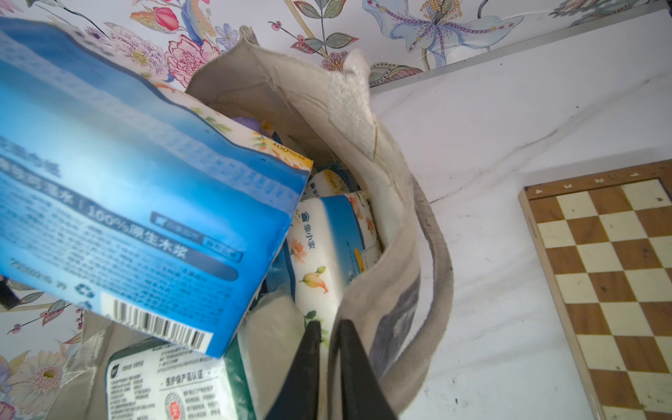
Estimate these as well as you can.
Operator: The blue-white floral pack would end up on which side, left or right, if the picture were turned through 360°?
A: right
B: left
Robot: B
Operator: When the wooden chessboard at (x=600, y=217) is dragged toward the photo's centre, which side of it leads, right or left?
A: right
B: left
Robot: B
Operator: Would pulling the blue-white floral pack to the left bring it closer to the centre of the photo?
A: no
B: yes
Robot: A
